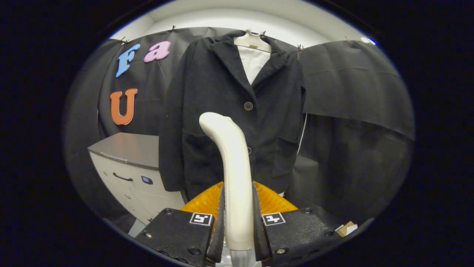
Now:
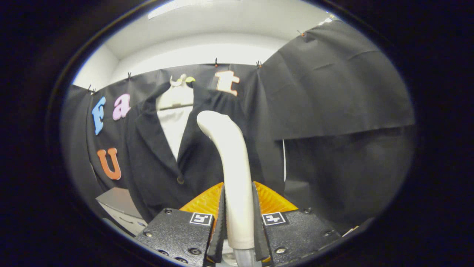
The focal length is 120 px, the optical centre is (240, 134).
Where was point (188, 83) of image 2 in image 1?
[263, 38]
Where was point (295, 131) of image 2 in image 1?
[323, 109]
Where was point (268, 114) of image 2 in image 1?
hidden
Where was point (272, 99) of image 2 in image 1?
[308, 78]
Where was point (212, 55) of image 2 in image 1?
[261, 28]
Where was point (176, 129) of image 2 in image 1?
[252, 63]
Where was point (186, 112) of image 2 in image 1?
[264, 55]
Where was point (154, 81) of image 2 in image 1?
[201, 35]
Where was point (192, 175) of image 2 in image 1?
[261, 105]
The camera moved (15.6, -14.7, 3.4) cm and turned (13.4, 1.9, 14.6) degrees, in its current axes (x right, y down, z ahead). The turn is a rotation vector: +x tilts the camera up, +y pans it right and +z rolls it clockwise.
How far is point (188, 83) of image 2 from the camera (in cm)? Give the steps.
Match in image 1: (263, 38)
Lens distortion: too large to triangulate
Estimated depth ≈ 34.7 cm
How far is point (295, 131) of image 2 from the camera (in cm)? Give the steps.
Match in image 1: (323, 109)
Lens distortion: too large to triangulate
Estimated depth ≈ 65.0 cm
